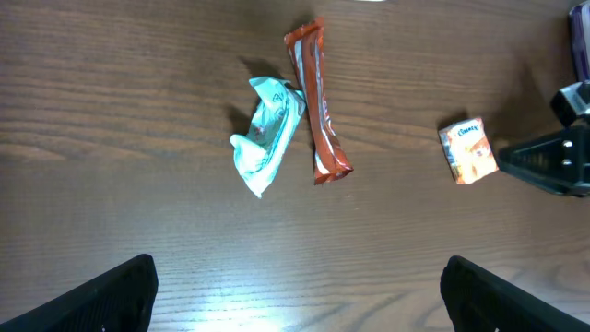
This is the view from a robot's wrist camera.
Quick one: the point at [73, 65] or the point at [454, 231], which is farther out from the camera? The point at [454, 231].
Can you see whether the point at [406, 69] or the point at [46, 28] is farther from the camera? The point at [406, 69].
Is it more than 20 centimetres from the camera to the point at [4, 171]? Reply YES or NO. YES.
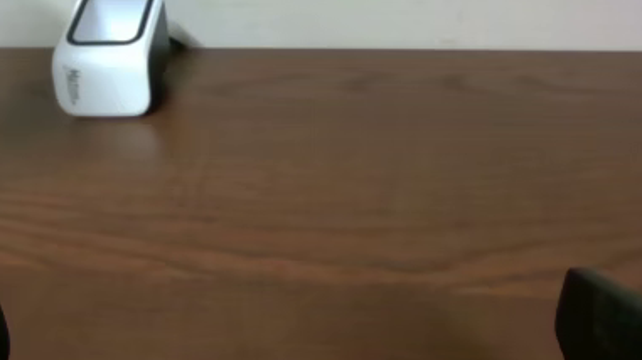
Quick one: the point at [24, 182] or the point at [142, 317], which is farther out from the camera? The point at [24, 182].
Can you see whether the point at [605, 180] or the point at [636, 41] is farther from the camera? The point at [636, 41].
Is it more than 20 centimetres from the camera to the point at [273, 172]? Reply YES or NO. YES.
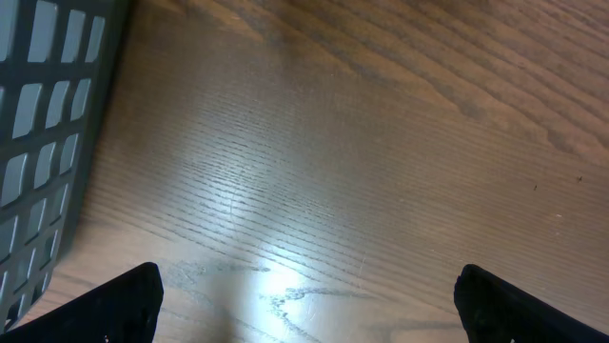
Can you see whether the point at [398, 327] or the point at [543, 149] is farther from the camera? The point at [398, 327].
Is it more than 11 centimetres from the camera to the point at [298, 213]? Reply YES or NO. YES.
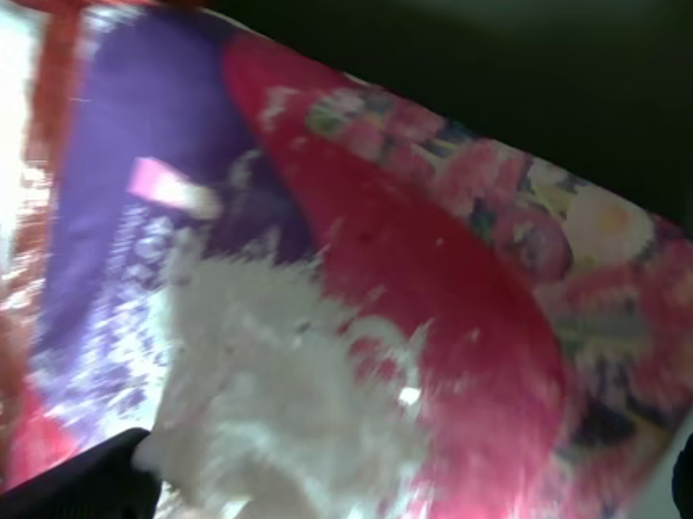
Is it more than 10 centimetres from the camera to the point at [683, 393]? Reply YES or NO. NO.
